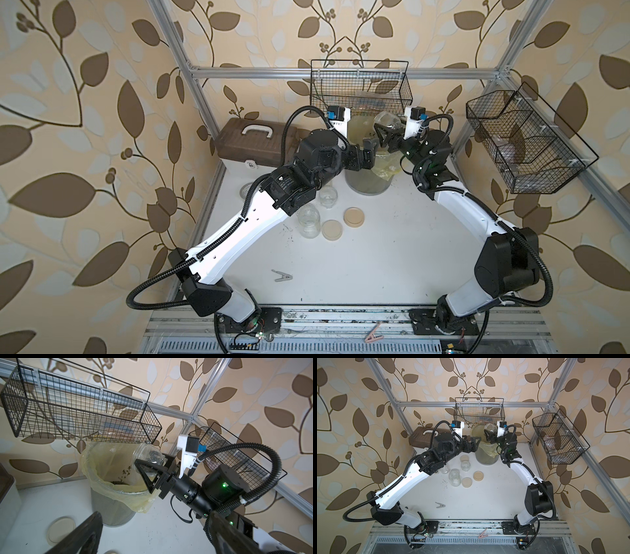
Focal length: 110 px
**Question:** Depth to the grey bin @ (108, 507), please. Reply in plain English.
**Answer:** 376 mm or so.

**Question:** Does the grey bin @ (108, 507) lie left or right of the jaws? Reply in plain English.
**Answer:** Left, no doubt.

